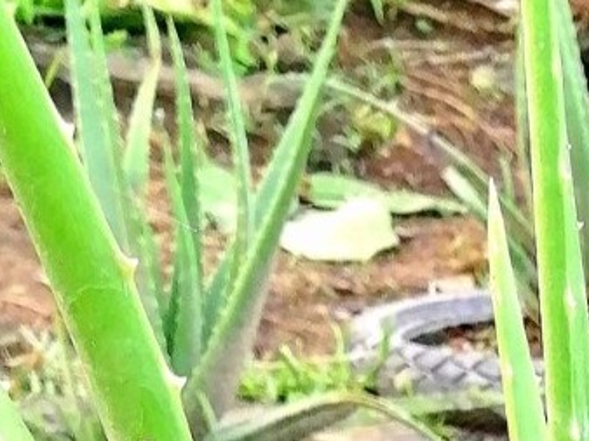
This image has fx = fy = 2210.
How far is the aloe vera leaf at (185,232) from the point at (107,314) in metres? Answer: Approximately 0.85 meters.
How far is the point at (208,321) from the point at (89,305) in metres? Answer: Approximately 0.89 meters.
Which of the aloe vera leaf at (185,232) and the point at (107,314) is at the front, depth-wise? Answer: The point at (107,314).
